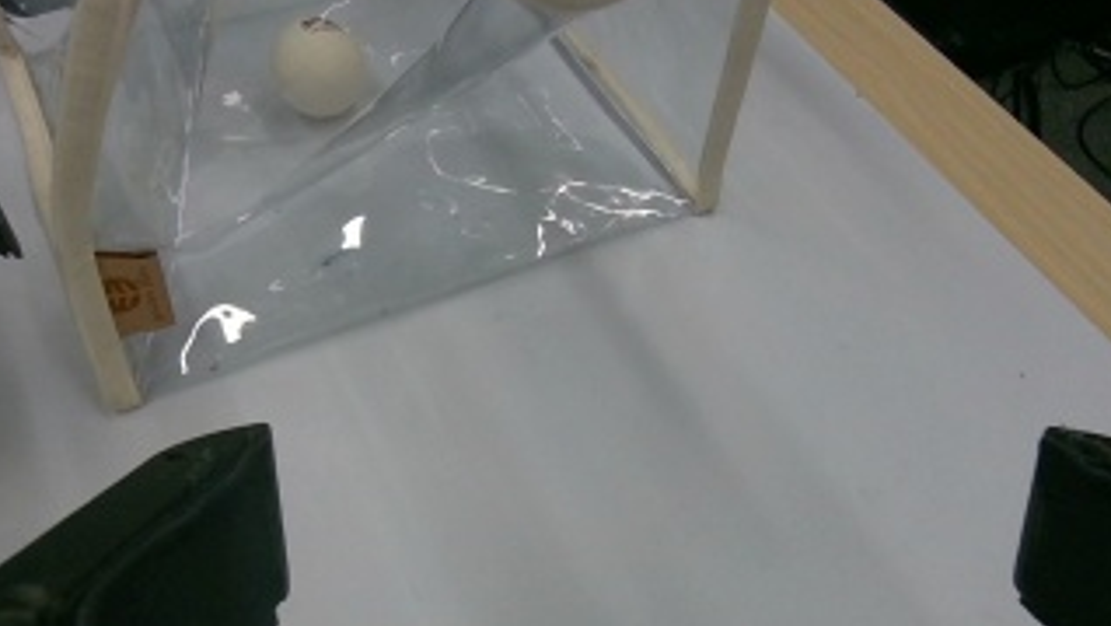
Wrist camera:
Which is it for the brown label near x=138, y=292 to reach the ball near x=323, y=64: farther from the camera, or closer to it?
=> Farther
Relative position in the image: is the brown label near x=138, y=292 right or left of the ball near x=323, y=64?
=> Left
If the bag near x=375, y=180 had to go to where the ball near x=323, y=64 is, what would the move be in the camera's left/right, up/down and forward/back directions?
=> Left by 1.3 inches, up by 2.5 inches, forward by 1.2 inches
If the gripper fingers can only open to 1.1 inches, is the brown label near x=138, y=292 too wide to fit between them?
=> No
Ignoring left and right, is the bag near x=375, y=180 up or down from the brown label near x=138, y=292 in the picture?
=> Up
